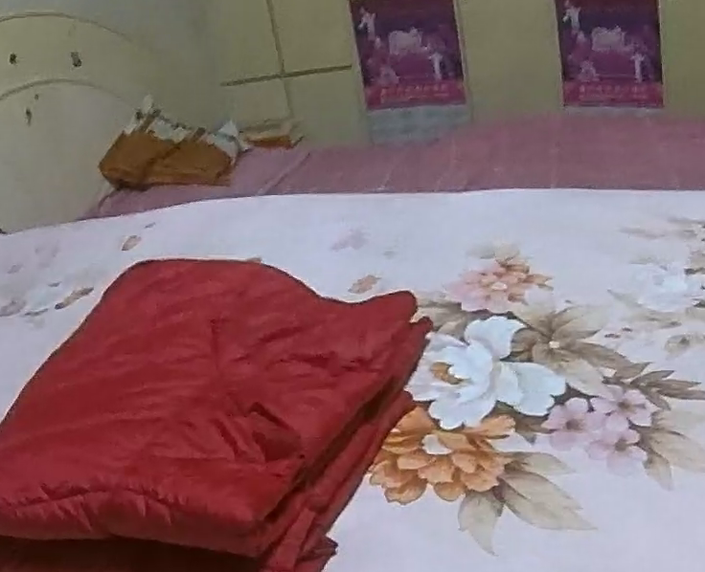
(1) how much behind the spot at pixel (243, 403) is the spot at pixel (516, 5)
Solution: roughly 83.9 inches
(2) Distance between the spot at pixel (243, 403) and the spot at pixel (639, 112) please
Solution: roughly 102.1 inches
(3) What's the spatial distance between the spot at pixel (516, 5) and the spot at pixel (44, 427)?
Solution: roughly 100.3 inches
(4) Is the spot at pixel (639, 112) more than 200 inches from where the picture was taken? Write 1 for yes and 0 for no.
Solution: 0
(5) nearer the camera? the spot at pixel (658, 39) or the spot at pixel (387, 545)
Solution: the spot at pixel (387, 545)
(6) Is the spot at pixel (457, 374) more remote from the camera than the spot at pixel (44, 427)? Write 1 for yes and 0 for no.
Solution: 1
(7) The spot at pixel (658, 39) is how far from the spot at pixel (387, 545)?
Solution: roughly 102.5 inches
